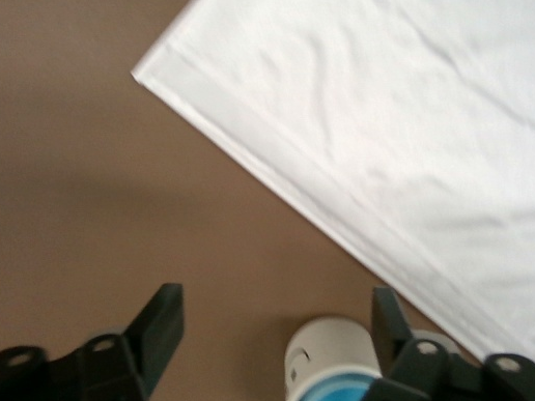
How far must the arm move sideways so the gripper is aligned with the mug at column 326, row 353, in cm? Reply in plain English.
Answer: The lateral shift required before the jaws line up with the mug at column 326, row 353 is 3 cm right.
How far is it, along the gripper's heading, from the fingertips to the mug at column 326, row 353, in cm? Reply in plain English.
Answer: The forward distance from the fingertips along the gripper's pointing direction to the mug at column 326, row 353 is 15 cm.
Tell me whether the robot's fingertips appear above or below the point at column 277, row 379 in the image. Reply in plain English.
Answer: In the image, the robot's fingertips are above the point at column 277, row 379.
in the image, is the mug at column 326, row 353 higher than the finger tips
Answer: No.
